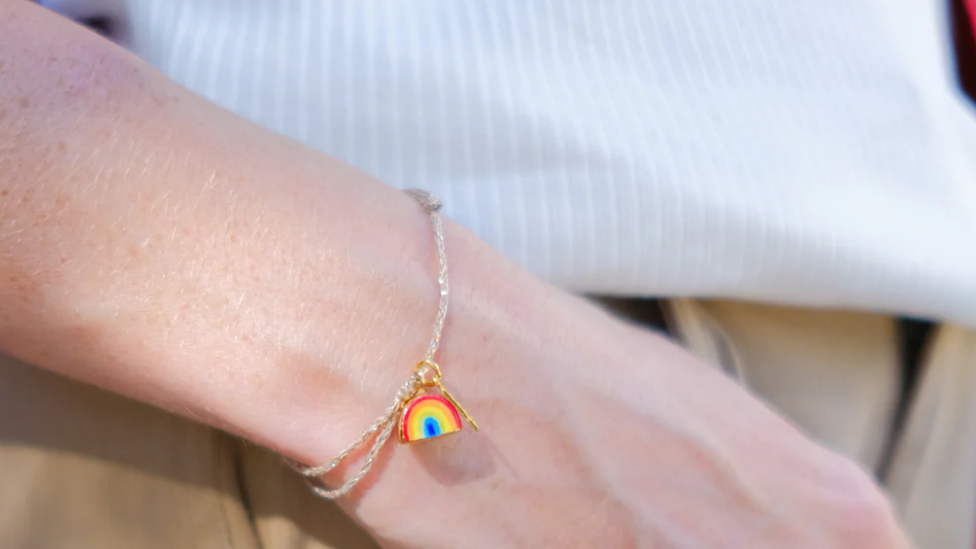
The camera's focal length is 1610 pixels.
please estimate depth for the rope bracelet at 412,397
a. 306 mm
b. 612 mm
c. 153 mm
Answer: a.
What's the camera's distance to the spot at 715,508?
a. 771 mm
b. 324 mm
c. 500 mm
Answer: b.
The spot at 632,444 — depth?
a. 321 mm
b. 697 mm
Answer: a.
